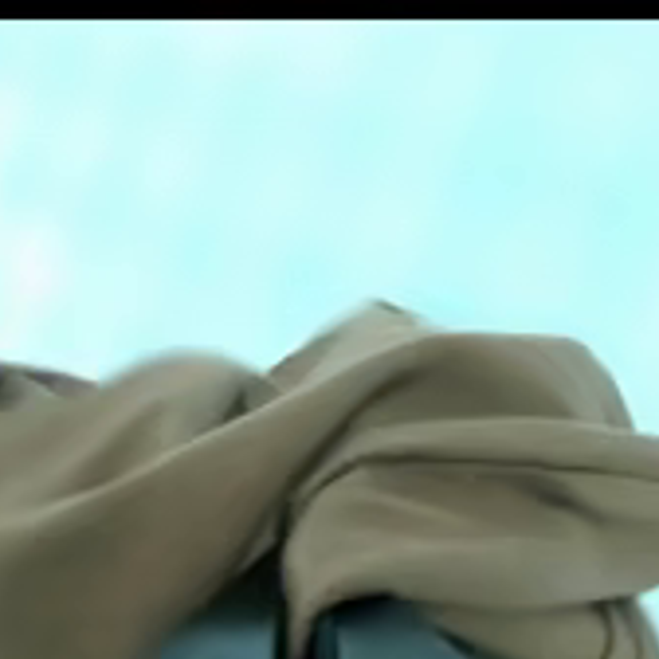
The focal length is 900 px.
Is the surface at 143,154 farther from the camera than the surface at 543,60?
yes
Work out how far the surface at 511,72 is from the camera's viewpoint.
approx. 17.9 inches
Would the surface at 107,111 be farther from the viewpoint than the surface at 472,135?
yes
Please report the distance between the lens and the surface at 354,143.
approx. 19.2 inches
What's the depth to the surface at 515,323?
approx. 17.3 inches
